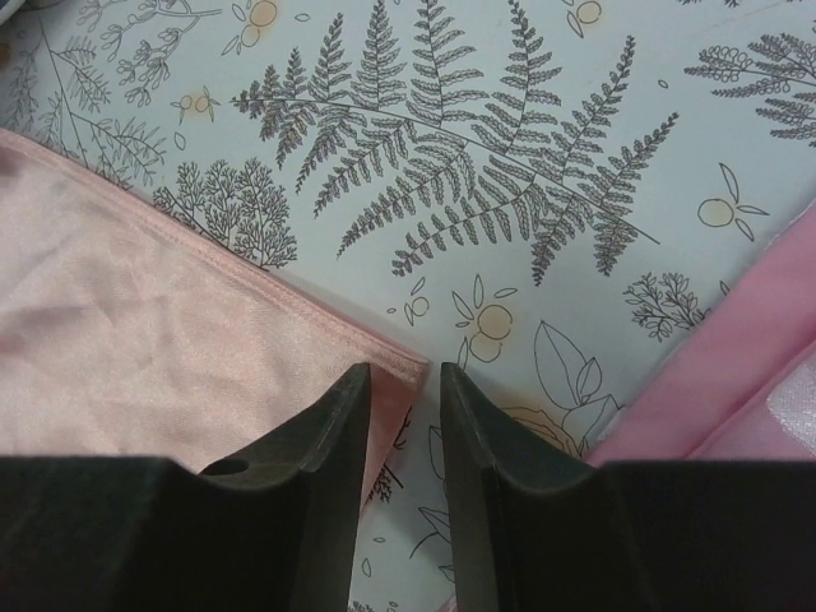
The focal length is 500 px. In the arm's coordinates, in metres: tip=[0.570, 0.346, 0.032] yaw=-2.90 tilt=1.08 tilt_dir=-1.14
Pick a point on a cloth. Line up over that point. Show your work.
Cloth: at (148, 343)
Spot straight below the gripper: (411, 377)
Offset right in the image ≈ -0.109 m
Offset up in the image ≈ 0.014 m
Image right, in the arm's axes = (cos(yaw), sin(yaw)) = (cos(-2.90), sin(-2.90)) = (-0.971, -0.239)
Image up, in the arm's axes = (-sin(yaw), cos(yaw)) = (0.239, -0.971)
Move = offset right * image right + offset up * image up = -0.109 * (-0.971, -0.239) + 0.014 * (0.239, -0.971) = (0.109, 0.012) m
Target = tip + move = (0.570, 0.346) + (0.109, 0.012) = (0.679, 0.358) m
Length of the move = sqrt(0.109^2 + 0.012^2) = 0.110 m
Lined up before the move (within 0.02 m)? 0.110 >= 0.02, so no
